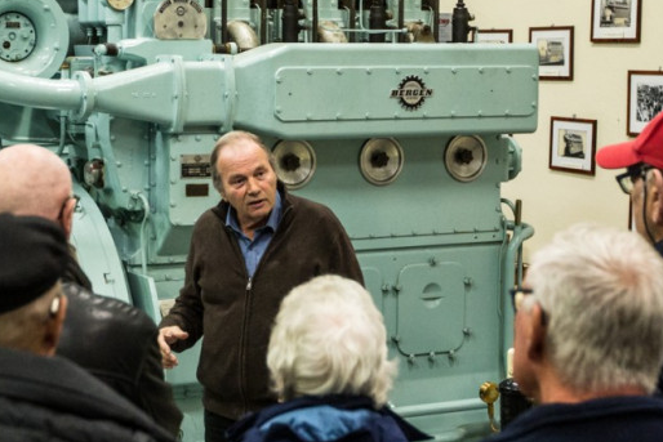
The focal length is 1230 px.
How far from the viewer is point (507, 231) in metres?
4.91

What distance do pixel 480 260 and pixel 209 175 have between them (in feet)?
3.79

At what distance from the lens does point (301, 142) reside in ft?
14.3

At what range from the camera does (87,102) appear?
4139 millimetres

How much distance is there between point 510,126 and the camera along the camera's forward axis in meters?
4.67

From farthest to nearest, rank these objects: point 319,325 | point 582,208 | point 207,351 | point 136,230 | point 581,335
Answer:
point 582,208
point 136,230
point 207,351
point 319,325
point 581,335

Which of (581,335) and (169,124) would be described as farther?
(169,124)

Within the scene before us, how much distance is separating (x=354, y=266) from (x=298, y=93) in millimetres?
797

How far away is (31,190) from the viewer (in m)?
2.52

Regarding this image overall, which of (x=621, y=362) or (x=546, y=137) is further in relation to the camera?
(x=546, y=137)

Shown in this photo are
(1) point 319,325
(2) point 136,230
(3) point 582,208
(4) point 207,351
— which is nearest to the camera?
(1) point 319,325

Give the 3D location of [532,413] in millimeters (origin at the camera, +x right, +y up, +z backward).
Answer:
(251, -243, -1625)

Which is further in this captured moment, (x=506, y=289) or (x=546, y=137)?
(x=546, y=137)

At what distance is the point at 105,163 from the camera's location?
4.30 metres

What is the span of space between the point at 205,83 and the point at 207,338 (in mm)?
987

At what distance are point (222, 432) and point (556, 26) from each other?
3801mm

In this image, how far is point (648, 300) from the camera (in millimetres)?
1633

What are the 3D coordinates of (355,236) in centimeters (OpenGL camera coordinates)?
(8, -5, -449)

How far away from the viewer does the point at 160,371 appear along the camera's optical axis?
2.31 metres

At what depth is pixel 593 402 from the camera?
1.58m

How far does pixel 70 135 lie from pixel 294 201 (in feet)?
4.55

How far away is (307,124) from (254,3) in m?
0.95

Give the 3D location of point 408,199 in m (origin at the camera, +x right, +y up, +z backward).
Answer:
(0.28, 0.08, -4.60)
